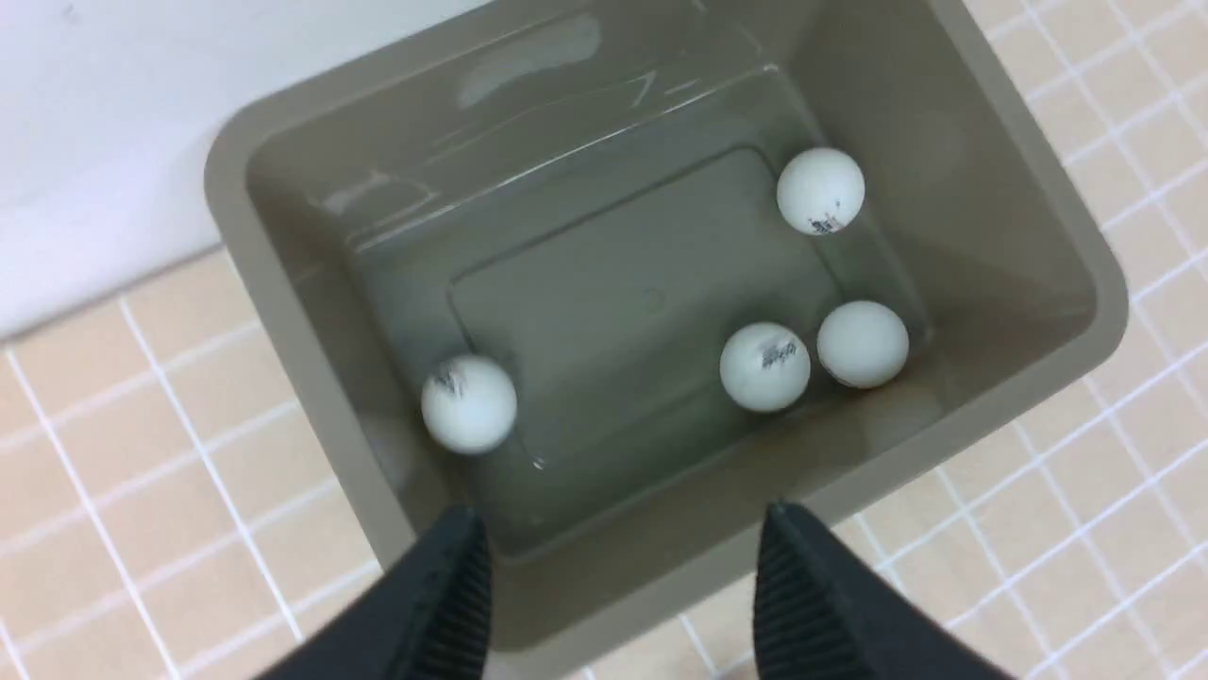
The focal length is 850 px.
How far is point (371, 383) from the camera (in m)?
0.327
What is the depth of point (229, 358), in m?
0.371
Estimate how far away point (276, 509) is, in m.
0.362
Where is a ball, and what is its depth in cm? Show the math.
Pixel: (765, 357)
Endpoints: (720, 367), (810, 367)
Size in pixels = 810 - 720 = 90 px
Actual size ≈ 3.9 cm
Distance from the camera = focal length * actual size / size in pixels = 850 * 3.9 / 90 = 36.8 cm
